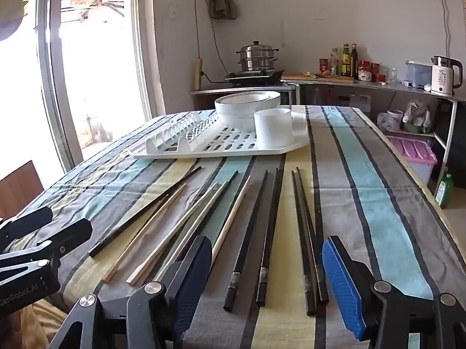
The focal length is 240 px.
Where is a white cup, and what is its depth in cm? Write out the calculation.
Location: (274, 124)
Opposite edges: (256, 131), (292, 126)
Apparent size = sqrt((292 - 256)^2 + (131 - 126)^2) = 36 px
True size: about 6.4 cm
Depth = focal length * true size / apparent size = 240 * 6.4 / 36 = 42.7 cm
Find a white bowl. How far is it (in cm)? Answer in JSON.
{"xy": [236, 110], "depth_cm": 47.9}
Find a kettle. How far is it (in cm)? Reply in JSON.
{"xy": [443, 86], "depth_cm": 99.8}
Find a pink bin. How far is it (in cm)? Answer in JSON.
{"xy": [419, 155], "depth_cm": 125.3}
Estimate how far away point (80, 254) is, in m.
0.211
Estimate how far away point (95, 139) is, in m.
3.076
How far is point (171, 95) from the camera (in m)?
1.368
